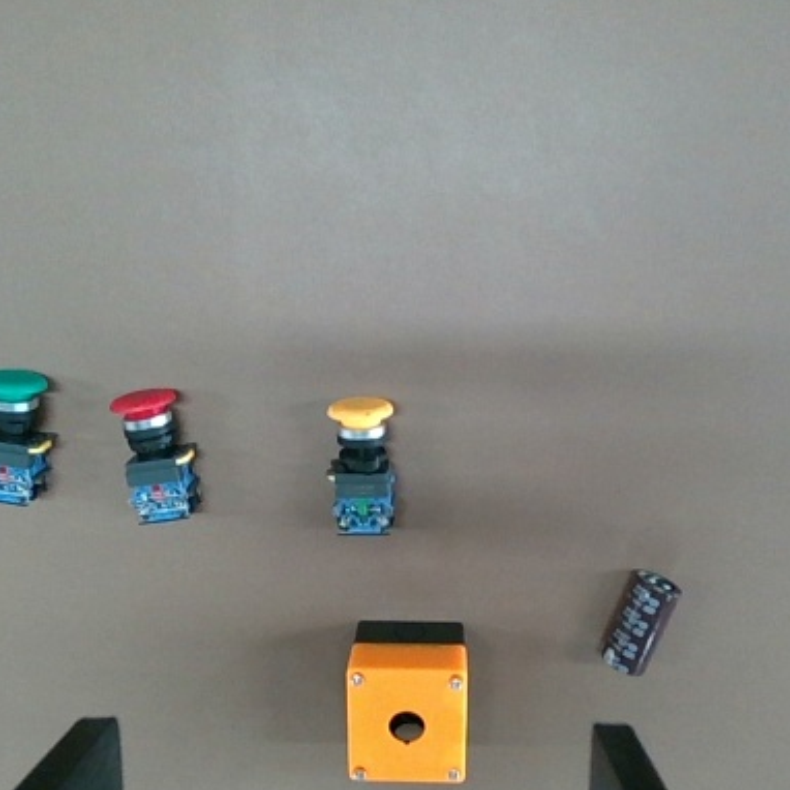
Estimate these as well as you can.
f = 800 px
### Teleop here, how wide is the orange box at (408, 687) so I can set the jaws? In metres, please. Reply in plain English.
I'd estimate 0.070 m.

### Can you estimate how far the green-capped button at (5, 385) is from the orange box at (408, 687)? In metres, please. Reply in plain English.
The distance is about 0.297 m.

